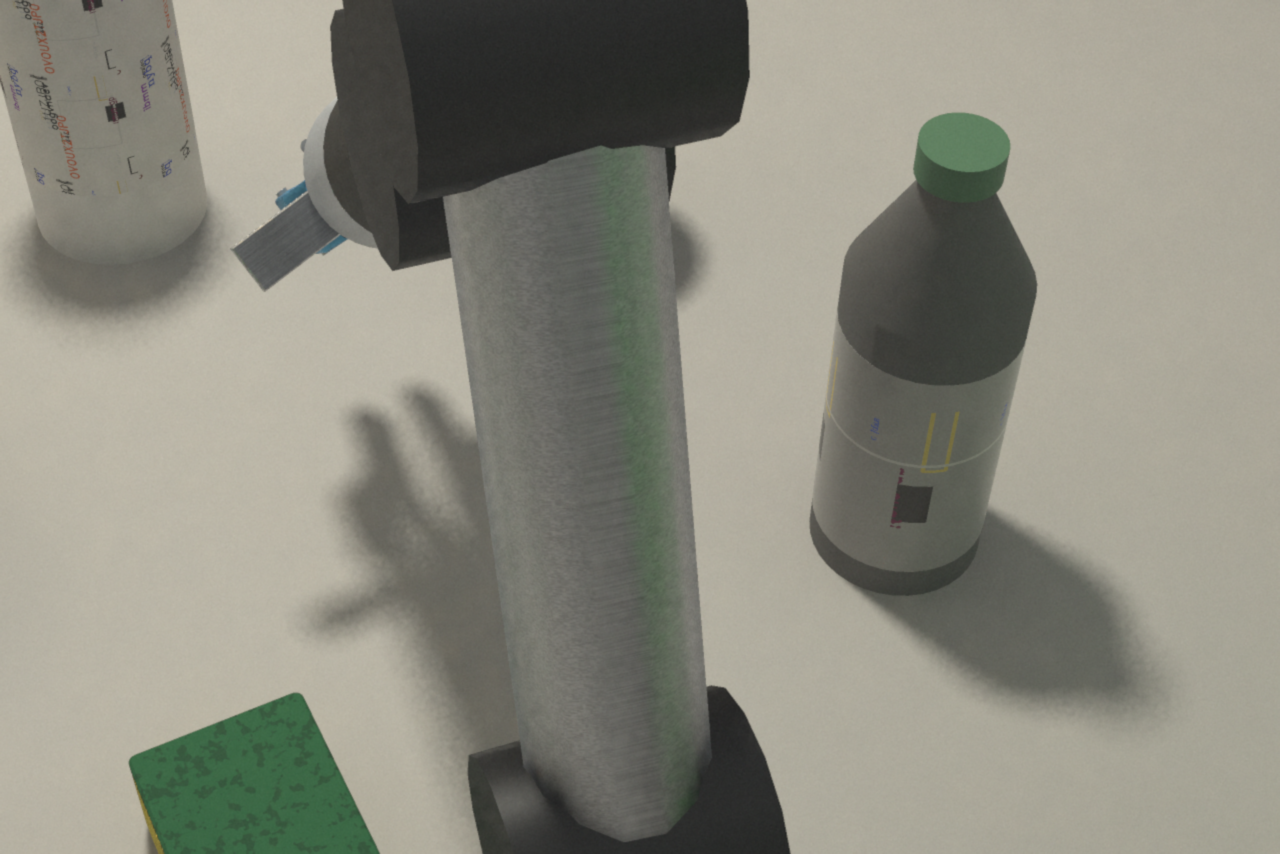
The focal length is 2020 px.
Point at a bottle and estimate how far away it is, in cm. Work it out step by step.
Position in the image: (923, 369)
Edges: (834, 332), (1017, 374)
Apparent size = sqrt((1017 - 834)^2 + (374 - 332)^2) = 188 px
True size: about 6.5 cm
Distance from the camera = focal length * true size / apparent size = 2020 * 6.5 / 188 = 69.8 cm
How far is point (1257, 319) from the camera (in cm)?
88.8
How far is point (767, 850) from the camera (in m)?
0.542
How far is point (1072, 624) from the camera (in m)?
0.773
